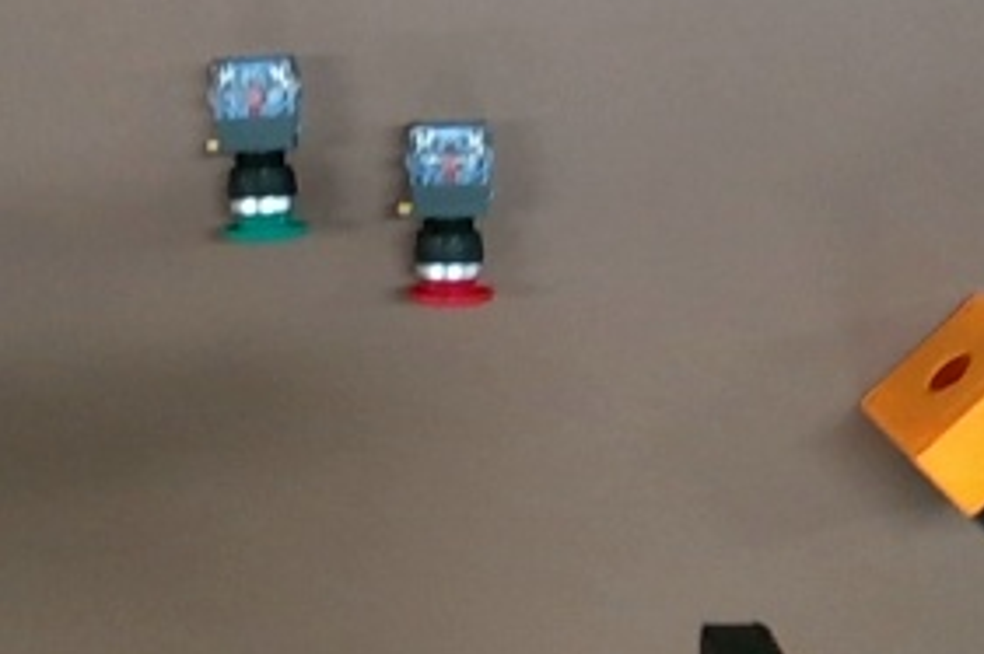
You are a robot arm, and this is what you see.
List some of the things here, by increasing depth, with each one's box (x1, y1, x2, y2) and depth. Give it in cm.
1. small robot figurine: [399, 122, 494, 308]; 56.6 cm
2. small robot figurine: [207, 56, 308, 241]; 57.0 cm

